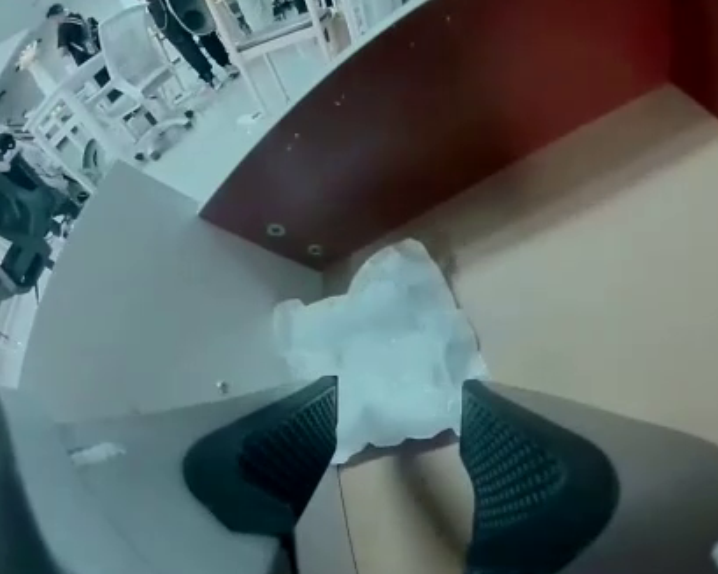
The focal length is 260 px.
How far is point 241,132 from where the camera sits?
48.27 inches

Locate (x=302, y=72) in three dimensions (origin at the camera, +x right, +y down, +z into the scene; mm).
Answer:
(-407, -1326, 1365)

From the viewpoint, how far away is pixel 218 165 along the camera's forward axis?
44.84 inches

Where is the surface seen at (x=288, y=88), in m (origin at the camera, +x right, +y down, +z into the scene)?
(-0.452, -1.132, 1.297)

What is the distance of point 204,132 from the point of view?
1394 millimetres

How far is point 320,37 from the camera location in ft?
2.370

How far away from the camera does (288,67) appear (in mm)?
1479

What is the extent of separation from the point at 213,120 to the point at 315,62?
0.764m

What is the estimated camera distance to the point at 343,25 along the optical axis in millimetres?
894

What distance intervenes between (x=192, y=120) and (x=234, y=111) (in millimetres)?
481

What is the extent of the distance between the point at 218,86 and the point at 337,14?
1520 millimetres

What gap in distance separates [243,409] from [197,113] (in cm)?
235.4

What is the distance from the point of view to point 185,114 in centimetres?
156.3

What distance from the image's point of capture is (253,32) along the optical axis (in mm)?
819

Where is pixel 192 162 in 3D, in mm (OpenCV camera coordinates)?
(-922, -636, 1251)

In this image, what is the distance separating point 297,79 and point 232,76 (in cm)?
105.5

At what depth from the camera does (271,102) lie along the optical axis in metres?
1.298

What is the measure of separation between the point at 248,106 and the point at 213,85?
90.5 cm
